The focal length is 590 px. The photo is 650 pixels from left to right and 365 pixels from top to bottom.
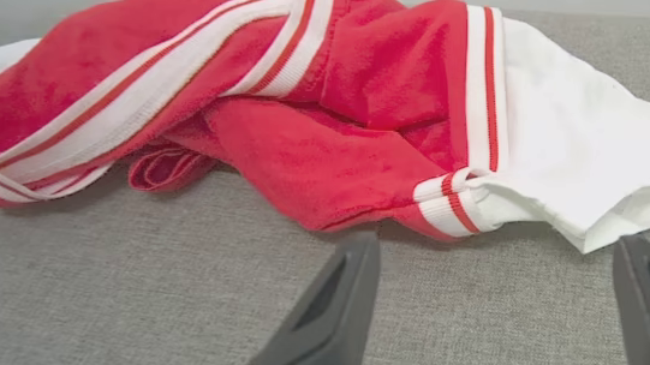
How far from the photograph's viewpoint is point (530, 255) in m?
0.225

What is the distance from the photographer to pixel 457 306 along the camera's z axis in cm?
21.9

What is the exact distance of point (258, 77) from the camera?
0.833 ft

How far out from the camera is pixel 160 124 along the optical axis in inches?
10.65

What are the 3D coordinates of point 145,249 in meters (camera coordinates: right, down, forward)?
(-0.071, 0.027, 0.277)

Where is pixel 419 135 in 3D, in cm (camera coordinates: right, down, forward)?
(4.0, -2.0, 25.6)

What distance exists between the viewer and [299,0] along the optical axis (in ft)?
0.853

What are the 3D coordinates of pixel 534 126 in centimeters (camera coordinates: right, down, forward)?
(8.6, -2.3, 23.8)

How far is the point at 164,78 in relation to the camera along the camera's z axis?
262 millimetres

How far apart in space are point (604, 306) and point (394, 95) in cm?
11.9

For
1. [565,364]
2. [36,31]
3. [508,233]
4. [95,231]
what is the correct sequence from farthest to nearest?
1. [36,31]
2. [95,231]
3. [508,233]
4. [565,364]

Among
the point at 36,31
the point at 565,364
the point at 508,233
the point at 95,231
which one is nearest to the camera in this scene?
the point at 565,364

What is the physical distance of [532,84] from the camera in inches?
9.88

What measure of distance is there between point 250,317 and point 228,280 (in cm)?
2.1

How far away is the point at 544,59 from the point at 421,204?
0.326ft

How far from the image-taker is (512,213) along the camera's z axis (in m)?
0.209

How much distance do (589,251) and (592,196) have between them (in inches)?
0.86

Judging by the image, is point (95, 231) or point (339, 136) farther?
point (95, 231)

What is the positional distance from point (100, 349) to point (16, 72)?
0.124 metres

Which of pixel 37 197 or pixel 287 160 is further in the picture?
pixel 37 197

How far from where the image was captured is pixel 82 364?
244 millimetres

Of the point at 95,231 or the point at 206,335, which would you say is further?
the point at 95,231

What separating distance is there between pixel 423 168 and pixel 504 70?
0.056 m
